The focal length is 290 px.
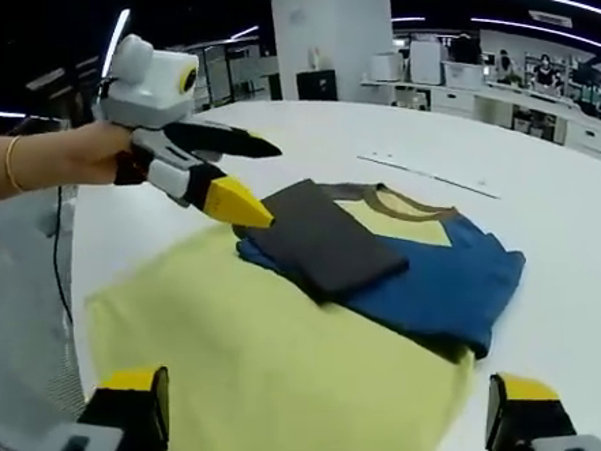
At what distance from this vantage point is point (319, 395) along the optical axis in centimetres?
17.6

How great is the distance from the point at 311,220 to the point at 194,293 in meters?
0.171

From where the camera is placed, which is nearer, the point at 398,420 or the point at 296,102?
the point at 398,420

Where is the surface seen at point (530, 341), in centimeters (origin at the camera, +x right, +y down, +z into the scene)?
(19.4, 9.7, 17.2)

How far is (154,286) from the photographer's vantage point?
301mm

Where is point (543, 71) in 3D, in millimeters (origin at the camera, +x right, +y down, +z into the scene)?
(4280, -2918, 3237)

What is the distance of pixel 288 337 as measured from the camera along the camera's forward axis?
22.5 centimetres

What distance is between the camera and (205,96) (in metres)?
5.437

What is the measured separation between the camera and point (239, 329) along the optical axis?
23.8 cm

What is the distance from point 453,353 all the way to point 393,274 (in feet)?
0.334

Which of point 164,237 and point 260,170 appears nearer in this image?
point 164,237

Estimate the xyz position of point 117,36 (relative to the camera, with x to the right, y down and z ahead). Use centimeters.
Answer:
(-330.5, -338.3, 350.0)

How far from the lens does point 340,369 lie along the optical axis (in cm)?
19.2

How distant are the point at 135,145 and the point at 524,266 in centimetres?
37.8

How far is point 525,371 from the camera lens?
0.152 meters

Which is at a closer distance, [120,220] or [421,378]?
[421,378]

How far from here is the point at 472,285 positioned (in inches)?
9.06

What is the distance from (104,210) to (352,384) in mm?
637

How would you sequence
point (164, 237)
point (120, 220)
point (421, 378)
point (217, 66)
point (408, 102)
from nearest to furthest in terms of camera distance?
1. point (421, 378)
2. point (164, 237)
3. point (120, 220)
4. point (408, 102)
5. point (217, 66)

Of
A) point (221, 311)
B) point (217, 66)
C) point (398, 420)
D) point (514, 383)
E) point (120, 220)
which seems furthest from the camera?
point (217, 66)

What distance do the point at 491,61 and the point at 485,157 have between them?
6422 mm

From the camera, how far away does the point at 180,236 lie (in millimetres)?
395

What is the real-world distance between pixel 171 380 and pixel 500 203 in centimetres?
47.3
